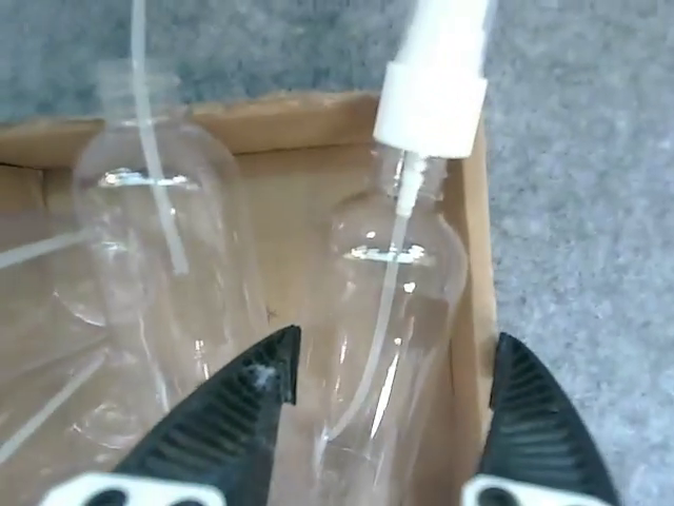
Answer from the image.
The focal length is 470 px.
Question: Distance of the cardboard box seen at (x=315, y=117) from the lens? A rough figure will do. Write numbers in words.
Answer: Thirteen centimetres

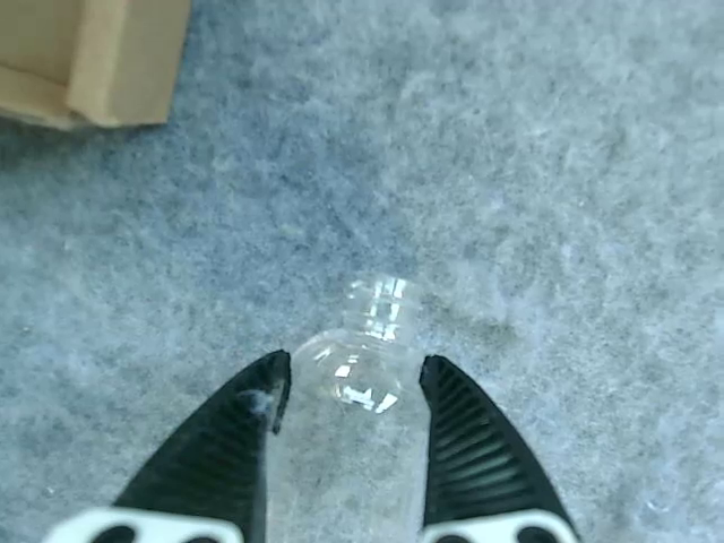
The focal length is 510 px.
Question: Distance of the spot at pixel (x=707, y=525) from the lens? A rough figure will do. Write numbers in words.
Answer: Seventeen centimetres

